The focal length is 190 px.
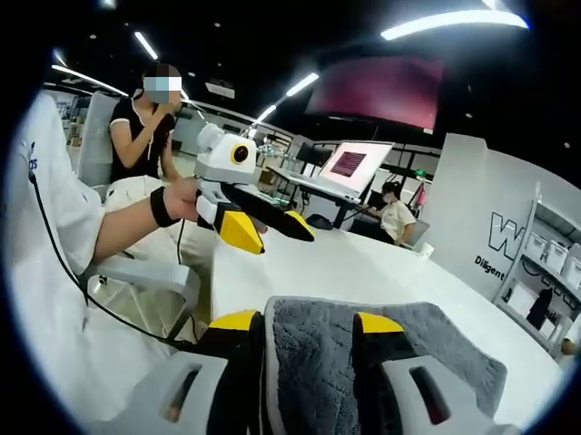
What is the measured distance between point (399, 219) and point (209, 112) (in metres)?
5.47

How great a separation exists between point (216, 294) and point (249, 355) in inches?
5.16

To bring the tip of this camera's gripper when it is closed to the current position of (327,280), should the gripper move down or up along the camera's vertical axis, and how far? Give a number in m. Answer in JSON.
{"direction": "down", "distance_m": 0.042}

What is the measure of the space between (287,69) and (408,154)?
3011 mm

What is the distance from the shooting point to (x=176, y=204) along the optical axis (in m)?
0.23

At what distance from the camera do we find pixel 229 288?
198 millimetres

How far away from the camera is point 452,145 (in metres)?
2.13

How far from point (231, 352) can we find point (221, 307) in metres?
0.12

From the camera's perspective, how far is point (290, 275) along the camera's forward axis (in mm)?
298

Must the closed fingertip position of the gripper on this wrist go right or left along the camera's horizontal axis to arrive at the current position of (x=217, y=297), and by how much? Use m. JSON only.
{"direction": "left", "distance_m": 0.098}

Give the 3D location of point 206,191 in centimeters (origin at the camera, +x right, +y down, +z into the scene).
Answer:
(-10.9, -4.0, 20.0)

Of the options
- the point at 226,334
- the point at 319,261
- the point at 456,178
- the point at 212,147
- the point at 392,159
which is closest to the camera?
the point at 226,334

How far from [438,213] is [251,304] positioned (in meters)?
2.92

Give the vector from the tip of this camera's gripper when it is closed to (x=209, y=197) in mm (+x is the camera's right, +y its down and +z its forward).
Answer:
(-111, -87, 61)

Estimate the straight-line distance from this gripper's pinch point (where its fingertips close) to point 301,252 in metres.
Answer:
0.29

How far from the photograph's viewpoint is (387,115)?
21.93 inches

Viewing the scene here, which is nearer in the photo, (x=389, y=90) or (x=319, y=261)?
(x=319, y=261)

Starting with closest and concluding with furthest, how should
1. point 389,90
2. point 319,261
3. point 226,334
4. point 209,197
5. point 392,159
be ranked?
1. point 226,334
2. point 209,197
3. point 319,261
4. point 389,90
5. point 392,159

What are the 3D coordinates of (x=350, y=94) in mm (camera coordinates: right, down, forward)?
(216, -576, 672)

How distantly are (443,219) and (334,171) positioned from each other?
7.650ft

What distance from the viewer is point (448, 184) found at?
218.8cm

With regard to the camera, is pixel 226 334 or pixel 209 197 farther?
pixel 209 197

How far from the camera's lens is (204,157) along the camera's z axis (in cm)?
22.7

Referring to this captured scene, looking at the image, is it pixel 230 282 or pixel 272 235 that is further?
pixel 272 235

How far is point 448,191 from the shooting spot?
2181 millimetres

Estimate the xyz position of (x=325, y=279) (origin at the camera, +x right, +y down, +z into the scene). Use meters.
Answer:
(0.043, 0.096, 0.336)

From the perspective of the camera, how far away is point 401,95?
51.7 centimetres
